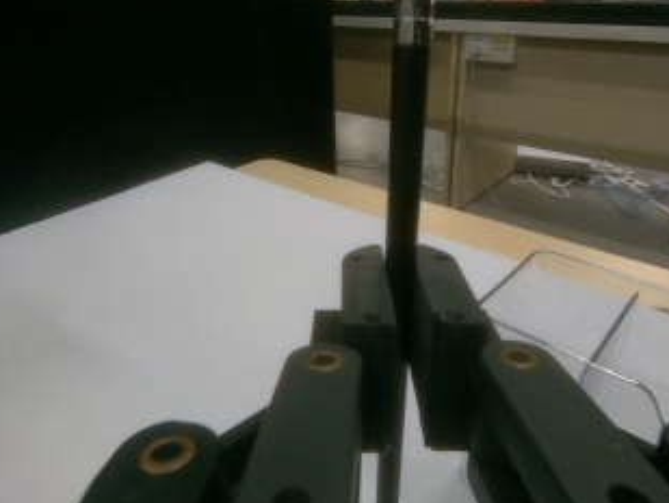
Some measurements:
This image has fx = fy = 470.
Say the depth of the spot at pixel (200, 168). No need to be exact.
About 61 centimetres
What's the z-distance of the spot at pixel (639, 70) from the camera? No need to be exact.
About 119 centimetres
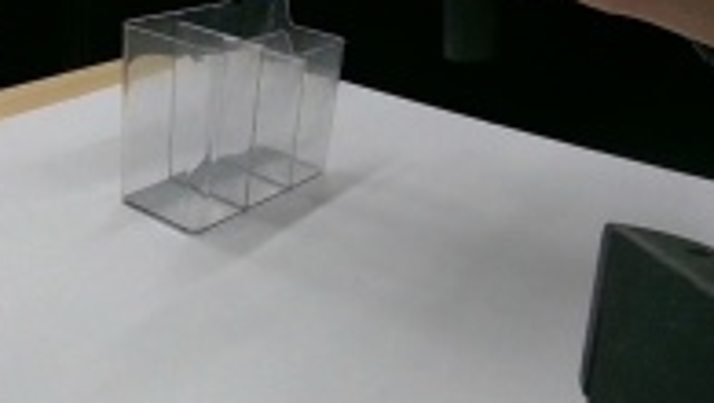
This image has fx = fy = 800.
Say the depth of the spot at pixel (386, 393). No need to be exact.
About 32 centimetres
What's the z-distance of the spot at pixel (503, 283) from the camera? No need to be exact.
About 42 centimetres
